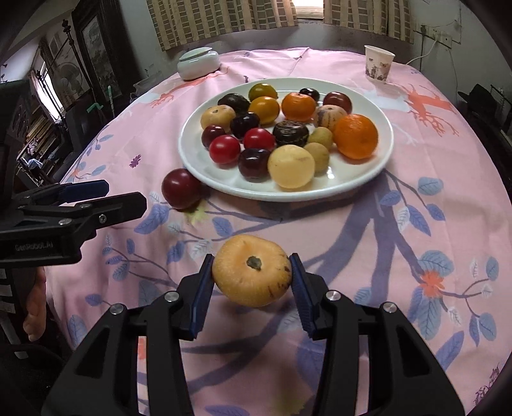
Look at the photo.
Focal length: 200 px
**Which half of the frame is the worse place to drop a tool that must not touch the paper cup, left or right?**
right

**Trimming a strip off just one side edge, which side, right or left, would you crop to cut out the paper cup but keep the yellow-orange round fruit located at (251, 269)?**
right

